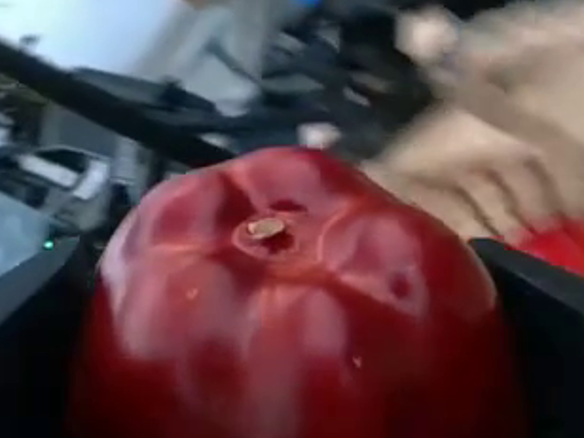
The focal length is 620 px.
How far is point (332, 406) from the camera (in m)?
0.07
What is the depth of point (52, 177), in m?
5.23
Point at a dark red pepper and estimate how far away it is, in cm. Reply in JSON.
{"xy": [296, 363], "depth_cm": 7.0}
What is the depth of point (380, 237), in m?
0.08
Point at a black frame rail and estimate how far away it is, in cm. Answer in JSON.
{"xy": [99, 105], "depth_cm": 74.0}
